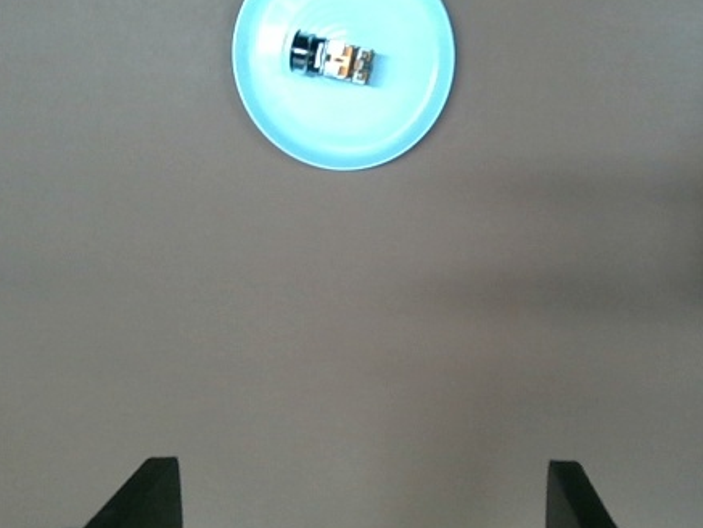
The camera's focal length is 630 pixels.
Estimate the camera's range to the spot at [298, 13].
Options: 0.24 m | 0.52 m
0.52 m
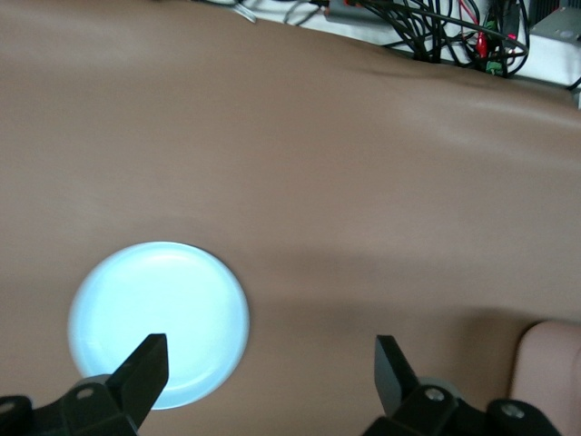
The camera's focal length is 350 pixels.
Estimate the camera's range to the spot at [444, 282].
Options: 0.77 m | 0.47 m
0.47 m
